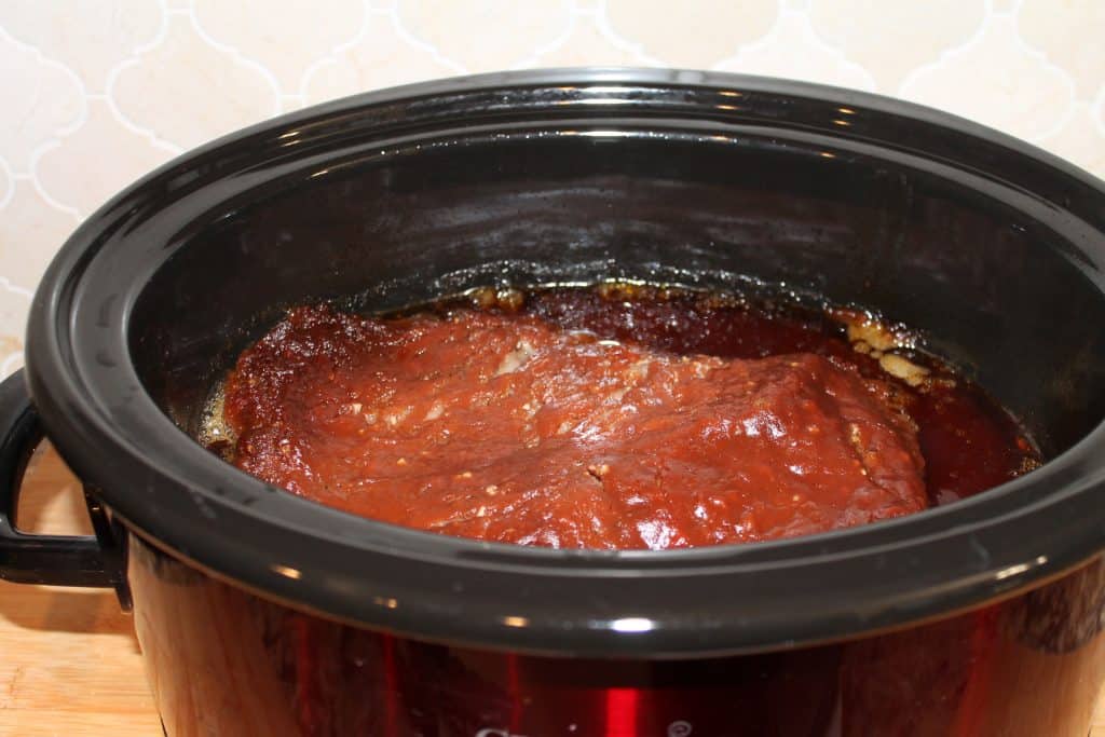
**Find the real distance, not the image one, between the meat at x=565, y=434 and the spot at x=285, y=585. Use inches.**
6.3 inches

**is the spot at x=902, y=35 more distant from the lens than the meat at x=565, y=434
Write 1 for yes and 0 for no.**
1

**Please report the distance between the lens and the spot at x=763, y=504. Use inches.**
19.6 inches

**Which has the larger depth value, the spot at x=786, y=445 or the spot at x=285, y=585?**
the spot at x=786, y=445

